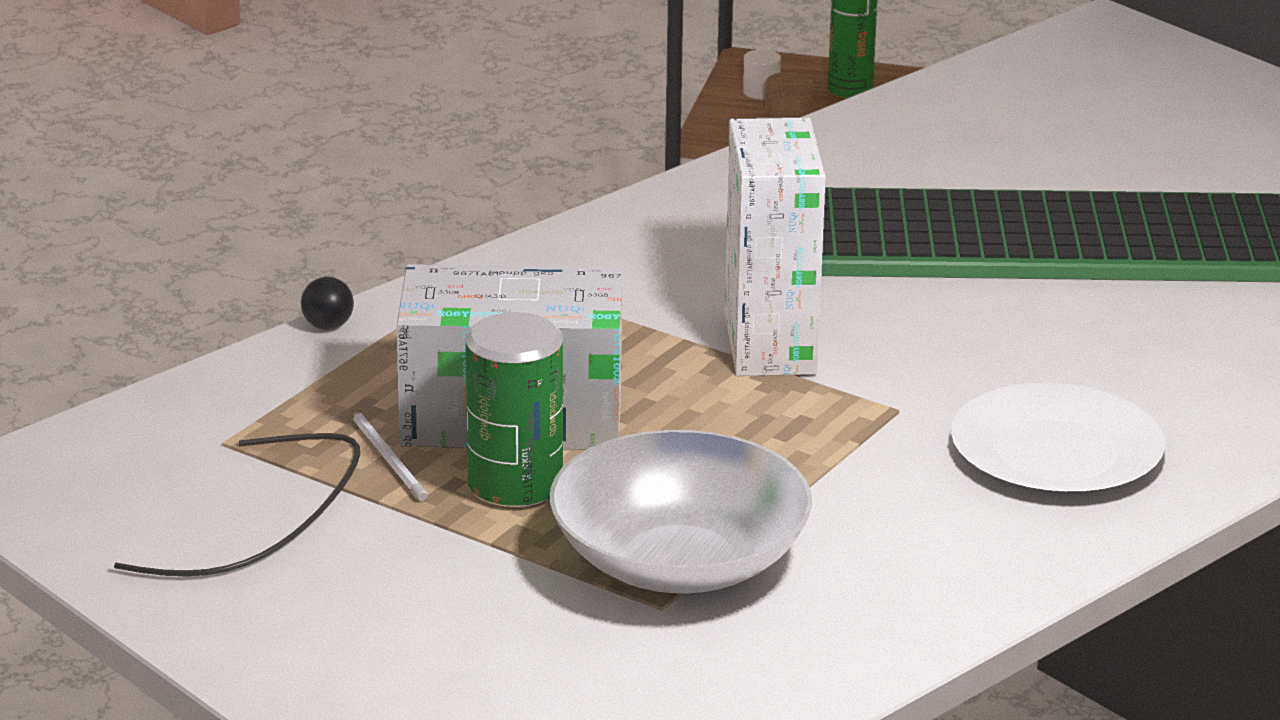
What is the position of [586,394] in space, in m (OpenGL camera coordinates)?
(-0.037, -0.024, -2.425)

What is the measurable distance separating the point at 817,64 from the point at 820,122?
1.205 metres

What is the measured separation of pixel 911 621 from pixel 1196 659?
3.787ft

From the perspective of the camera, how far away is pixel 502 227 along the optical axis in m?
4.380

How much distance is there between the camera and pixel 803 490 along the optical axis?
91.16 inches

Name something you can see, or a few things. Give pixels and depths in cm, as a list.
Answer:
- pencil (390,457): 242.1 cm
- ball (327,303): 257.7 cm

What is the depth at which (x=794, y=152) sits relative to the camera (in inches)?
98.30

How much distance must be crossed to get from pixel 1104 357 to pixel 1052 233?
0.175m

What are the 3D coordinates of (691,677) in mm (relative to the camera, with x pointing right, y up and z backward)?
(33, -202, -2209)

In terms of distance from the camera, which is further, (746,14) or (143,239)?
(746,14)

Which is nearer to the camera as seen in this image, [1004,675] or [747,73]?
[1004,675]

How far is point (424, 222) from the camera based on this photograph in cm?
439.0

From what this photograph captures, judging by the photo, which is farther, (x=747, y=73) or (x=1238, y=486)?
(x=747, y=73)

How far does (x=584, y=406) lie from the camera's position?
243.0 cm

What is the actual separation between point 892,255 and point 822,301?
75 millimetres

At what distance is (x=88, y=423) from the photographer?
2.478 m

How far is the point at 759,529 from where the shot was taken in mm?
2337

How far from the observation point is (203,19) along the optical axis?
4.871m
